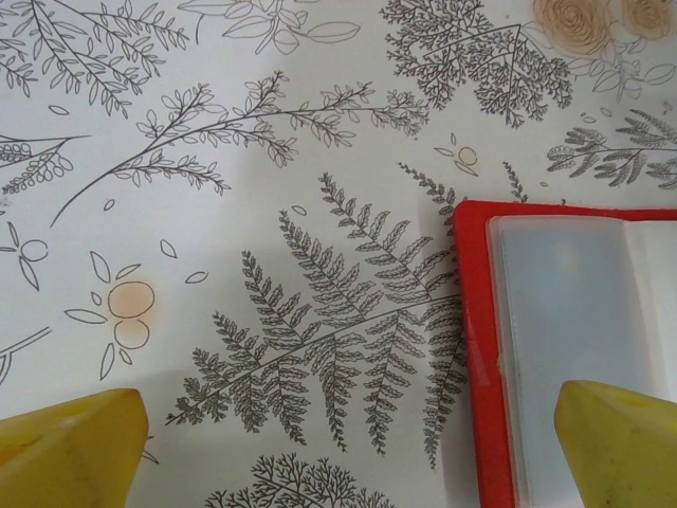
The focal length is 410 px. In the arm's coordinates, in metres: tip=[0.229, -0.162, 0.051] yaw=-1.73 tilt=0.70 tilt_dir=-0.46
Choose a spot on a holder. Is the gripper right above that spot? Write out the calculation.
Holder: at (473, 350)
Going straight down, the gripper lands at: (319, 388)
Error right in the image ~ 0.047 m
Error up in the image ~ 0.011 m
Image right, in the arm's axes = (cos(yaw), sin(yaw)) = (cos(-1.73), sin(-1.73)) = (-0.159, -0.987)
Image up, in the arm's axes = (-sin(yaw), cos(yaw)) = (0.987, -0.159)
Move = error right * image right + error up * image up = 0.047 * (-0.159, -0.987) + 0.011 * (0.987, -0.159) = (0.003, -0.048) m
New position = tip + move = (0.229, -0.162) + (0.003, -0.048) = (0.232, -0.210) m
Length of the move = sqrt(0.003**2 + (-0.048)**2) = 0.048 m
Lined up (within 0.02 m)? 0.048 >= 0.02, so no
